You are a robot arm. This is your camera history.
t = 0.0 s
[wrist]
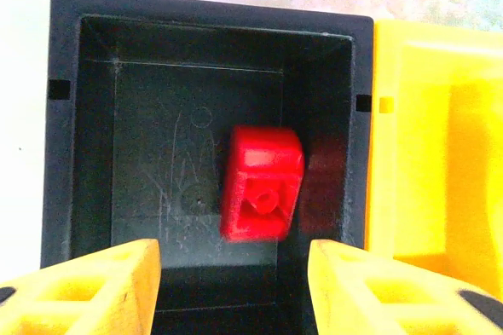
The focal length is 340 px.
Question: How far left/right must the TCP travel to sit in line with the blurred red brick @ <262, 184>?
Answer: Right 13 millimetres.

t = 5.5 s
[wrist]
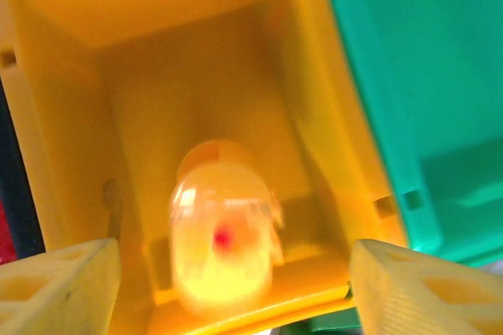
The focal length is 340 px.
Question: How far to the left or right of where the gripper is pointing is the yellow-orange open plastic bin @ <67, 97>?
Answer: Left 71 millimetres.

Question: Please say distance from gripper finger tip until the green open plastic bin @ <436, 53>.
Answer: Approximately 174 millimetres.

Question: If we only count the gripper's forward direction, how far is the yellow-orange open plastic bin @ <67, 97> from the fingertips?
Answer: Approximately 61 millimetres.

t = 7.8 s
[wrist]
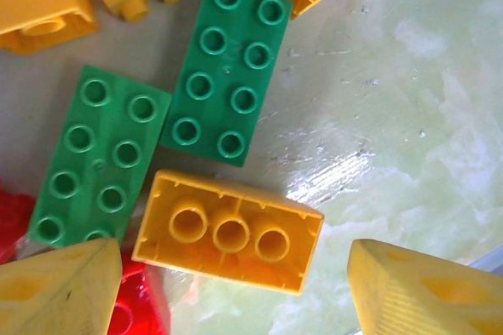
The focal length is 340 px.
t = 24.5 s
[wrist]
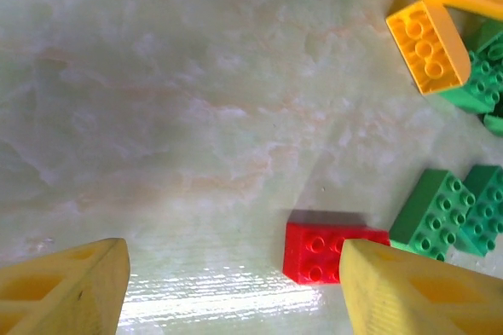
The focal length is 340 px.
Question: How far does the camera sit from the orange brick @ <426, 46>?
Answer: Approximately 235 millimetres.

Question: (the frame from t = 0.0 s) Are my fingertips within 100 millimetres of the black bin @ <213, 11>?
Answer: Yes.

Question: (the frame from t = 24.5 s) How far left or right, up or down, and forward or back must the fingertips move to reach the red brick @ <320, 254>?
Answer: Right 50 millimetres, down 84 millimetres and forward 66 millimetres.

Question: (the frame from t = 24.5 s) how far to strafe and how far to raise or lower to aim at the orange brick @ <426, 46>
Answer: Right 135 millimetres and up 9 millimetres.

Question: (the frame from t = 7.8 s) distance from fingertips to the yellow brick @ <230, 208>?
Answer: Approximately 28 millimetres.

